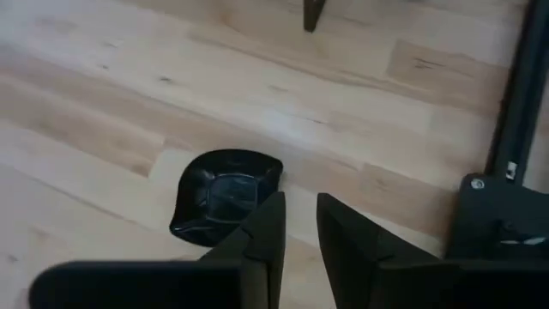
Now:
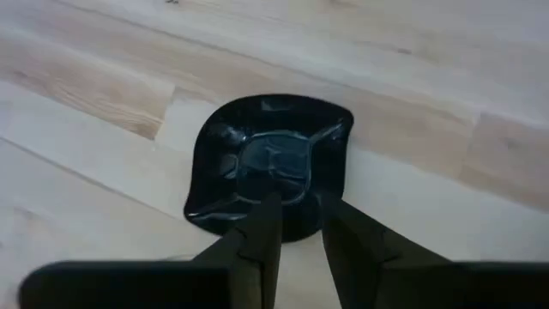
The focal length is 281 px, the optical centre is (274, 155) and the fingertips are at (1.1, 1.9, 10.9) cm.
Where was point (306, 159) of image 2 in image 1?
[254, 192]
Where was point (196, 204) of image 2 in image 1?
[178, 222]
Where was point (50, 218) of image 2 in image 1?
[60, 235]
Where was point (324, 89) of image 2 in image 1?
[268, 146]
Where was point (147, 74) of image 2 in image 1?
[144, 129]
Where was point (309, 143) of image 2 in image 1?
[255, 181]
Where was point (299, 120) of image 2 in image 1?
[249, 166]
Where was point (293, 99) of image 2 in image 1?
[246, 153]
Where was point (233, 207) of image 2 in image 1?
[205, 224]
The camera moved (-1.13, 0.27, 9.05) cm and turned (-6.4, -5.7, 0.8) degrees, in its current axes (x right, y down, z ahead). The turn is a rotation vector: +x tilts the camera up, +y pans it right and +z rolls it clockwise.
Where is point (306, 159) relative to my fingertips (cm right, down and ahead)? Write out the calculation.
In image 1: (254, 192)
Lens distortion: small
Without the rotation = (254, 192) rotated by (6.4, 5.7, -0.8) degrees = (282, 160)
Shift in x = 282 - 306 = -24 px
Pixels from centre = 282 - 274 = 8 px
Depth = (focal length * move right - pixels from centre * move ahead) / shift = (281 * (-1.13) - 8 * 9.05) / (-24) = (-317.53 - 72.4) / (-24) = -389.93 / (-24) = 16.2 cm
Right of the camera = (x - centre x) * depth / focal length = (306 - 274) * 16.2 / 281 = 1.8 cm
Down from the camera = (y - centre y) * depth / focal length = (159 - 155) * 16.2 / 281 = 0.2 cm
From the fingertips = (right, down, depth) - fingertips = (1.8, 0.2, 16.2) - (1.1, 1.9, 10.9) = (0.7, -1.7, 5.3) cm
Between the fingers? no
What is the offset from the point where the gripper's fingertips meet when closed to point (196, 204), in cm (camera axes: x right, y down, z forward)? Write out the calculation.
In image 1: (178, 222)
Lens distortion: small
Without the rotation = (178, 222) rotated by (6.4, 5.7, -0.8) degrees = (211, 189)
Shift in x = 211 - 196 = 15 px
Pixels from centre = 211 - 274 = -63 px
Depth = (focal length * move right - pixels from centre * move ahead) / shift = (281 * (-1.13) - (-63) * 9.05) / 15 = (-317.53 - (-570.15)) / 15 = 252.62 / 15 = 16.8 cm
Right of the camera = (x - centre x) * depth / focal length = (196 - 274) * 16.8 / 281 = -4.7 cm
Down from the camera = (y - centre y) * depth / focal length = (204 - 155) * 16.8 / 281 = 2.9 cm
From the fingertips = (right, down, depth) - fingertips = (-4.7, 2.9, 16.8) - (1.1, 1.9, 10.9) = (-5.8, 1.0, 5.9) cm
Between the fingers? no
